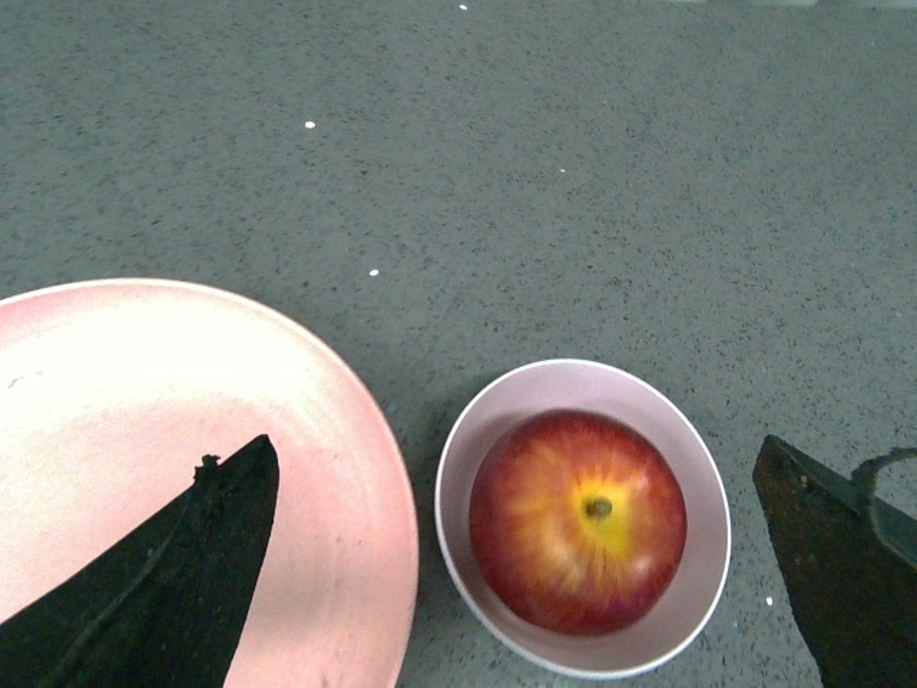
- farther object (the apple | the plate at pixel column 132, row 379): the plate
